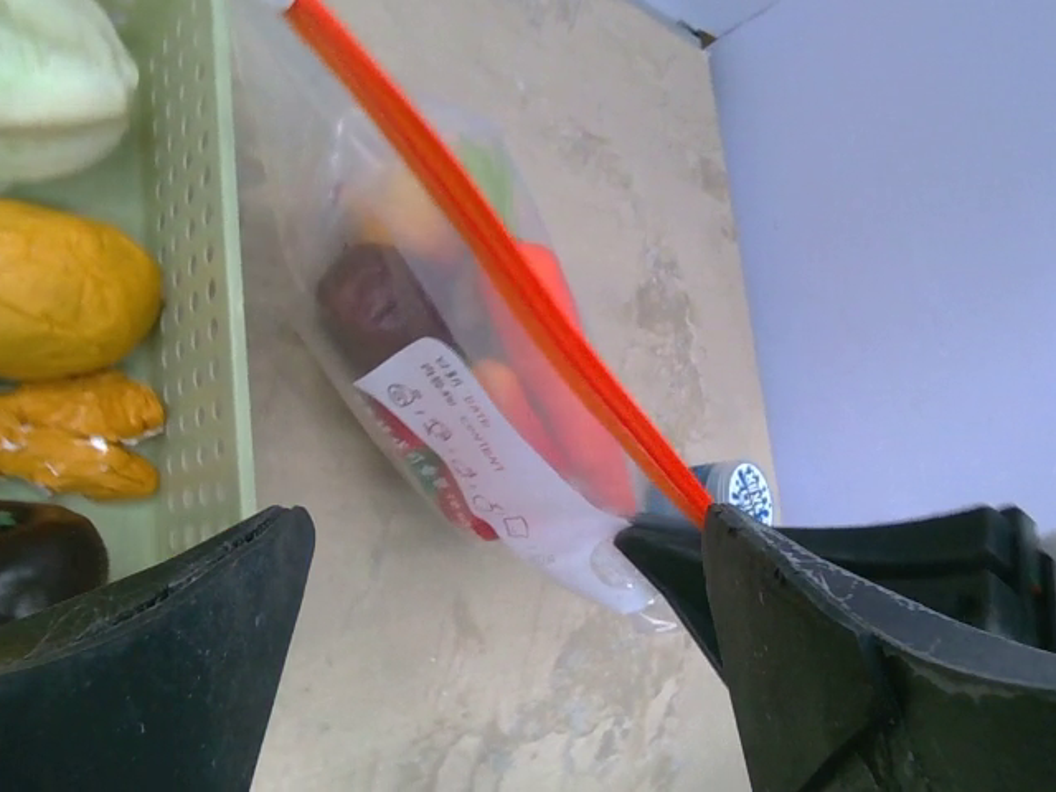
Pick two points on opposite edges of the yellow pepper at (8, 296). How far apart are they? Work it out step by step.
Real size ≈ 6.1 cm
Endpoints: (8, 200), (8, 378)
Size in pixels = 378 − 200 = 178 px
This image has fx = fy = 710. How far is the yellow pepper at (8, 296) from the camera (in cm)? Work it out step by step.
Distance from the camera = focal length × real size ÷ size in pixels = 710 × 6.1 ÷ 178 = 24.3 cm
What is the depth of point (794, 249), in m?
0.703
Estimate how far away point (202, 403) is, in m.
0.264
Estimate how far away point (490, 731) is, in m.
0.398
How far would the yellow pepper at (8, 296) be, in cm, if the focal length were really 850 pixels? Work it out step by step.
Distance from the camera = focal length × real size ÷ size in pixels = 850 × 6.1 ÷ 178 = 29.1 cm
